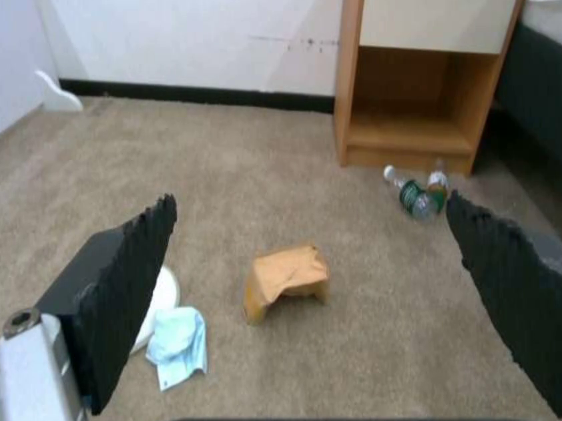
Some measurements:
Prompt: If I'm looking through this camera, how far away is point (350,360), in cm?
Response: around 57.5 cm

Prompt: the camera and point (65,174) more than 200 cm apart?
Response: no

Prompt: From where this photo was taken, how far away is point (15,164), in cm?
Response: around 94.4 cm

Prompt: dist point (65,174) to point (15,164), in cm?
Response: around 16.5 cm

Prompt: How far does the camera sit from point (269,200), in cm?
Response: around 88.2 cm

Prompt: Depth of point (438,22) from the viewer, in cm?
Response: around 79.8 cm

